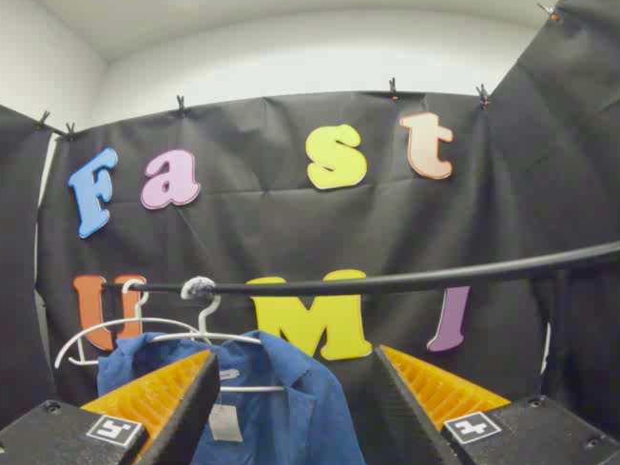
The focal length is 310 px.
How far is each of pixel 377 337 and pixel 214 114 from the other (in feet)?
3.507

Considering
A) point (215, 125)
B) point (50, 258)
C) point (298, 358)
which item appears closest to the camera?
point (298, 358)

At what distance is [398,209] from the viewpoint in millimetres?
919

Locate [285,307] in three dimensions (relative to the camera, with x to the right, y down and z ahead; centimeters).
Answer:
(-6.9, 24.7, 86.1)

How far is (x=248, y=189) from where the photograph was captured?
947 mm

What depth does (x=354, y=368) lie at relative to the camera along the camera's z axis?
2.714ft

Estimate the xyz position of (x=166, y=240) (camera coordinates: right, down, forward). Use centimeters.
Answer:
(-44.9, 2.7, 88.7)

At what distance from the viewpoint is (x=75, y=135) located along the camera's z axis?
980 mm

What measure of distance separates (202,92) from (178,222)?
56.66 inches

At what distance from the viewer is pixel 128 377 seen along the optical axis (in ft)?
1.001

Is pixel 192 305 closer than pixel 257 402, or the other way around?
pixel 257 402

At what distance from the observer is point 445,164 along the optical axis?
97.6cm

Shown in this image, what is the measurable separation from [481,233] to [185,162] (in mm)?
1053

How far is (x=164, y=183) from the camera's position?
0.929m

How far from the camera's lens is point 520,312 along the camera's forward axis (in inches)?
33.08

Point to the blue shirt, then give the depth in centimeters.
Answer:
(270, 443), 37.7 centimeters

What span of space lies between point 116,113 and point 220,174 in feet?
5.540
